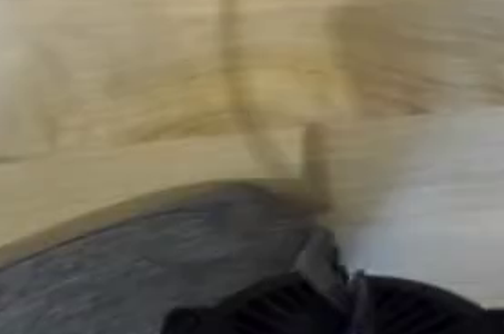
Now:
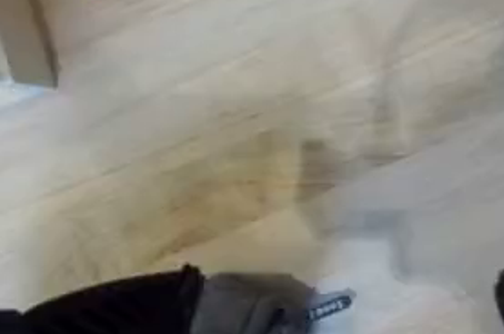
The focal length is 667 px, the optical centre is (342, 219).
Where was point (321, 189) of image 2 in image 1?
[406, 111]
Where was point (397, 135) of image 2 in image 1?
out of view
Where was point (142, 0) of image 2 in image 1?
out of view
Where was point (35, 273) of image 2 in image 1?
out of view
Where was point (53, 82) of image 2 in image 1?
out of view
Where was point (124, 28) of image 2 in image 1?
out of view
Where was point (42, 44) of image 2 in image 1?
out of view
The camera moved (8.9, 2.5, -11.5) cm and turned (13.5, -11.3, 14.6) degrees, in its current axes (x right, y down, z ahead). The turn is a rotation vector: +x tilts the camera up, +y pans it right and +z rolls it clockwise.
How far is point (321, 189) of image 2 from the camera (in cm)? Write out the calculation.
Same point in image 1: (406, 111)
Lens distortion: small
Corrected for the turn = (406, 111) rotated by (-13.5, 11.3, -14.6) degrees = (530, 237)
Disparity in x = 530 − 321 = 209 px
Pixels from centre = 530 − 342 = 188 px
Depth = (focal length × move right − pixels from centre × move ahead) / disparity = (667 × 8.9 − 188 × (-11.5)) / 209 = (5936.3 − (-2162)) / 209 = 8098.3 / 209 = 38.7 cm
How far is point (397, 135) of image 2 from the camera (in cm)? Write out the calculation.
Same point in image 1: out of view, so can't triangulate
Depth by eye ≈ 37.3 cm
